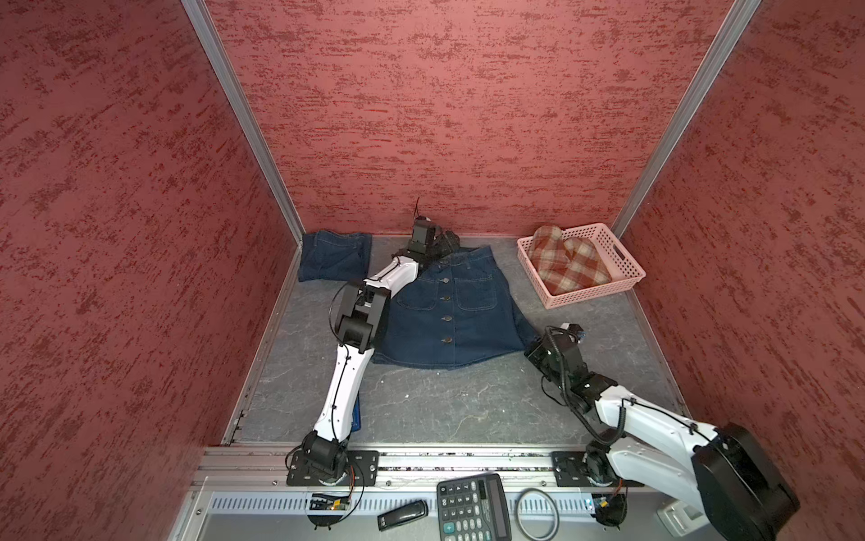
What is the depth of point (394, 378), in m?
0.894
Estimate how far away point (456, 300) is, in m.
1.049
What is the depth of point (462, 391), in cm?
87.2
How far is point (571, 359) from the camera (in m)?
0.661
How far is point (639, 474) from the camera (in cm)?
58.8
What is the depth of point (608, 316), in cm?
104.0
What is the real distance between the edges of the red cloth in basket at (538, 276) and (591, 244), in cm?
24.9
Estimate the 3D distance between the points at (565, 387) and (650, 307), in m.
0.606
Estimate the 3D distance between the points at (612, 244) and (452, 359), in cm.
70.2
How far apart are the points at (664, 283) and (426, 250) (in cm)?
73.6
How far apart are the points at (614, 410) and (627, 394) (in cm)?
3.8
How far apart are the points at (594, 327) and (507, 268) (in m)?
0.334
